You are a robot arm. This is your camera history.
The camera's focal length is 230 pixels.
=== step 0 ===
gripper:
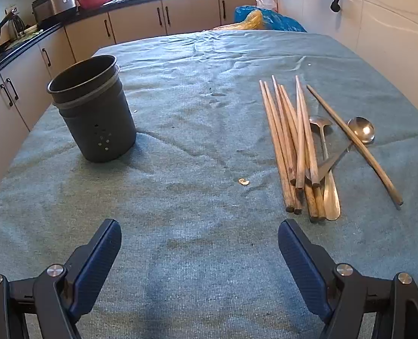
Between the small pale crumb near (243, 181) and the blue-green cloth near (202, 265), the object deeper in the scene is the small pale crumb.
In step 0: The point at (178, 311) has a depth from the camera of 0.141 m.
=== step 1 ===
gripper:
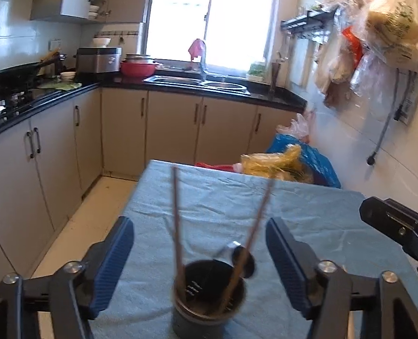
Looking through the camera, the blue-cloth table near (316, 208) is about 0.567 m away.
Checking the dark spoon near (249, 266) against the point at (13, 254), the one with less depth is the dark spoon near (249, 266).
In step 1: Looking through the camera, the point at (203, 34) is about 1.815 m away.
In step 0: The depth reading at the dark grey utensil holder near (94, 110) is 0.198 m.
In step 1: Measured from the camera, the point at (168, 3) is 1.706 m away.
